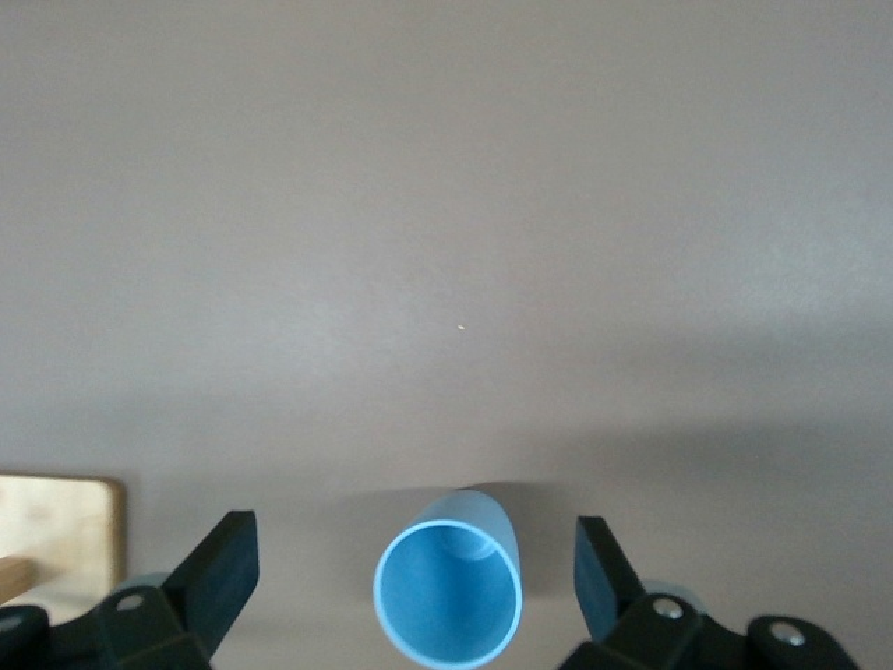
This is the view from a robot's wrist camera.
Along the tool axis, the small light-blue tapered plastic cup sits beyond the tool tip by 18.9 centimetres.
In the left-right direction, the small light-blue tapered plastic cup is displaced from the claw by 0.8 centimetres to the right.
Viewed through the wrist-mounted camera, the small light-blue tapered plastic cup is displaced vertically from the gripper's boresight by 11.3 centimetres down.
